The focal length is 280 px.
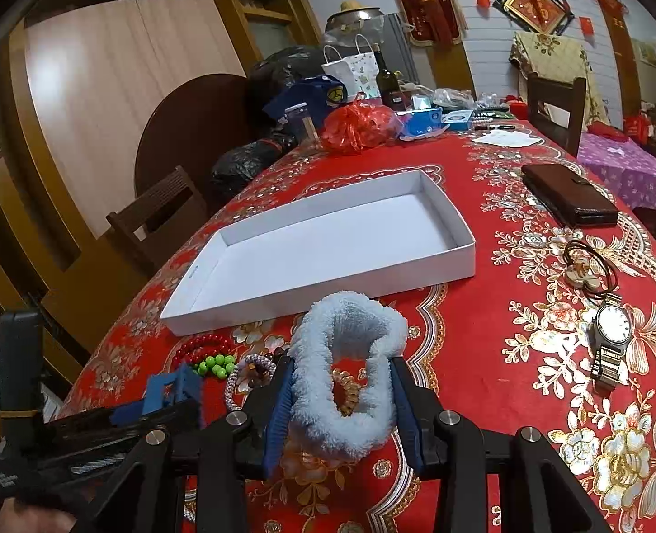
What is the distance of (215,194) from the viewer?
99.6 centimetres

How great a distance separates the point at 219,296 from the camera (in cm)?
33.2

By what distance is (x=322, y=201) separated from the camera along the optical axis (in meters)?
0.404

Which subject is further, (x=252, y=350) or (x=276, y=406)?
(x=252, y=350)

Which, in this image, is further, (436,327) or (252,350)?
(252,350)

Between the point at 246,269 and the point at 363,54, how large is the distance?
104.0cm

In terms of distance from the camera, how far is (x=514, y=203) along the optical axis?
0.954ft

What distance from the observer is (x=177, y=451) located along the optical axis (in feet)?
0.188

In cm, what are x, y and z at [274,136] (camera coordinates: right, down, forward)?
(-24.8, -60.5, 117.5)

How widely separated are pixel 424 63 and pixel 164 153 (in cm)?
234.2

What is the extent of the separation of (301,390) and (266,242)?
0.327m

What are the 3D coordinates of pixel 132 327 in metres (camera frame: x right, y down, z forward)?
(-0.322, 0.091, 0.367)

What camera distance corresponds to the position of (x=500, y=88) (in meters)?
1.861

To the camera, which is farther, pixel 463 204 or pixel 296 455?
pixel 463 204

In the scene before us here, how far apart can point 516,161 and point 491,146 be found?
11.8cm

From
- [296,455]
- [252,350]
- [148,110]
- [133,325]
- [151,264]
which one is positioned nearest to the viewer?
[296,455]

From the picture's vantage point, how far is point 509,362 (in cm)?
14.7

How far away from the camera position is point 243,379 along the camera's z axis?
0.698 feet

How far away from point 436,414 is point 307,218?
37.2 centimetres

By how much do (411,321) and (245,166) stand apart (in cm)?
93.5

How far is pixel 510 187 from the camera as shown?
0.322m

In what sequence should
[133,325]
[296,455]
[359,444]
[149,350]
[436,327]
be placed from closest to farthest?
[359,444]
[296,455]
[436,327]
[149,350]
[133,325]

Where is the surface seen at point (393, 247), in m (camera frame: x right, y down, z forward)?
(0.069, -0.021, 0.290)
